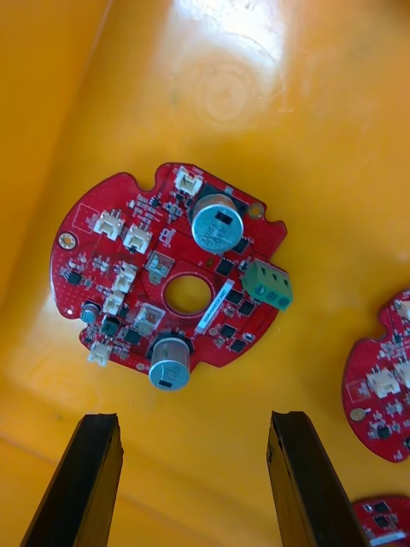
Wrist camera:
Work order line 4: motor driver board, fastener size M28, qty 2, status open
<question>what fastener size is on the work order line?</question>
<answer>M28</answer>
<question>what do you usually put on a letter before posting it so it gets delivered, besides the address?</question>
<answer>A postage stamp</answer>
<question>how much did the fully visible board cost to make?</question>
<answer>Can't tell the cost from a photo.</answer>
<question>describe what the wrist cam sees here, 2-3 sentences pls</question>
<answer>A roughly round red circuit board with a hole in the middle lies on a shiny yellow-orange surface, and parts of two more red boards show at the right edge. The dark tips of a gripper come in from the bottom of the view. A bright reflection shows on the surface near the top.</answer>
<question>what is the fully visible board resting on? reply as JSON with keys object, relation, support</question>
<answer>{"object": "red circuit board", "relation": "on", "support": "yellow-orange surface"}</answer>
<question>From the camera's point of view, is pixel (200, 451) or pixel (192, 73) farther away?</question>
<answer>pixel (200, 451)</answer>
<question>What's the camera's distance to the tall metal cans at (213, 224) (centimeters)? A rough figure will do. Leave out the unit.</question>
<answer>10</answer>
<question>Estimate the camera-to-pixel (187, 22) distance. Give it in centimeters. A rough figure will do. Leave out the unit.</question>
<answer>11</answer>
